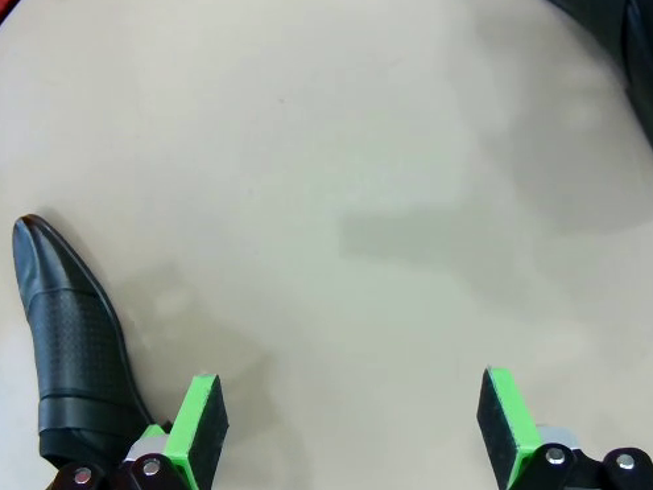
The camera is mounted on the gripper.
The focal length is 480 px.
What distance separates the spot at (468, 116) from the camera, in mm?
254 millimeters
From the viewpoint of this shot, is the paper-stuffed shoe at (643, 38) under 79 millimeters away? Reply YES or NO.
NO
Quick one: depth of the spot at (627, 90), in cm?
22.7 centimeters
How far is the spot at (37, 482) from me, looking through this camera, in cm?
44.2 centimeters
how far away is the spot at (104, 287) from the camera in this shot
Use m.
0.343 meters
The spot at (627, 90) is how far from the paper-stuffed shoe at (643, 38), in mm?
84 millimeters
